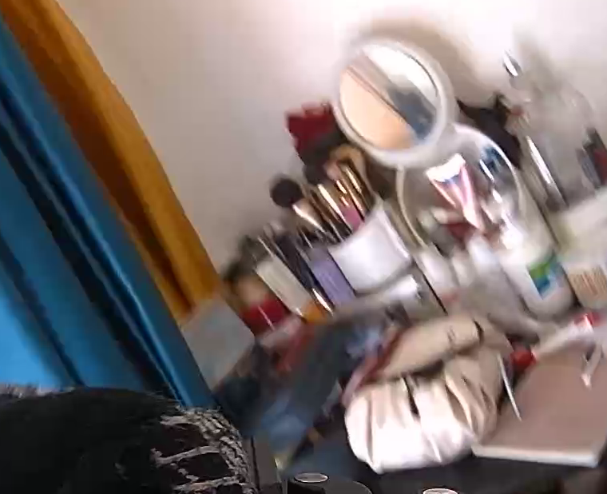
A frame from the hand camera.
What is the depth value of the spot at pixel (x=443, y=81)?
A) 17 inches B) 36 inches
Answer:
B)
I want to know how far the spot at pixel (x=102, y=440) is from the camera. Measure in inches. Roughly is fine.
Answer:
3 inches
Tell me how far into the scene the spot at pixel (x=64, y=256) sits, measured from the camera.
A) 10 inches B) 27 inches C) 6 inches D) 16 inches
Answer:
B)
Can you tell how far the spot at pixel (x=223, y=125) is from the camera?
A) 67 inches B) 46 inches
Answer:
B)
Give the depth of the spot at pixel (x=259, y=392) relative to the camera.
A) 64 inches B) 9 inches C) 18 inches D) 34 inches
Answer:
D)
